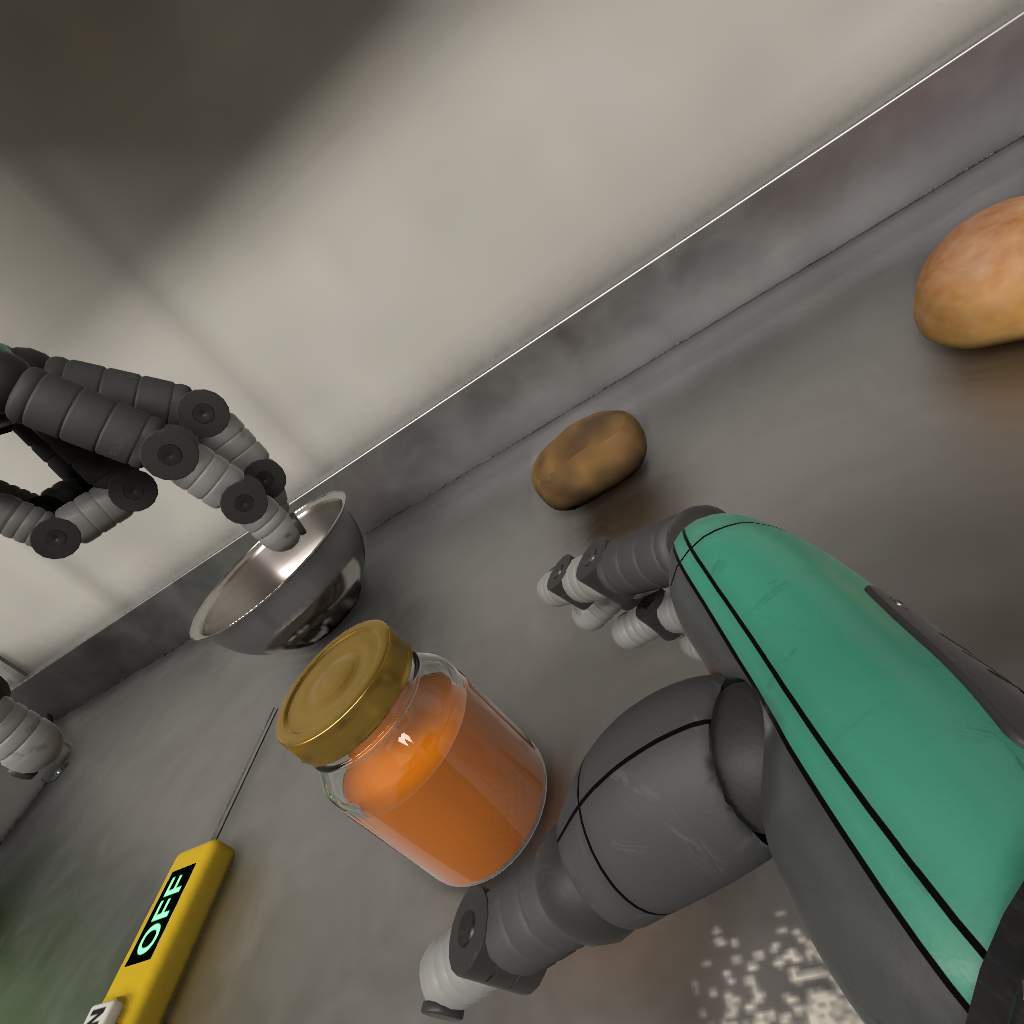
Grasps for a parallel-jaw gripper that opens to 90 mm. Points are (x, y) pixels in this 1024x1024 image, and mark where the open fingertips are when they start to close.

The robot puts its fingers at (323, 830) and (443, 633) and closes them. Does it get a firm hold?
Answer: Yes

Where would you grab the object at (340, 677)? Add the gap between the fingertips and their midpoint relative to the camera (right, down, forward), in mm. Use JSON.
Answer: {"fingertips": [[307, 821], [454, 637]], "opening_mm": 90, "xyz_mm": [-52, 87, 247]}

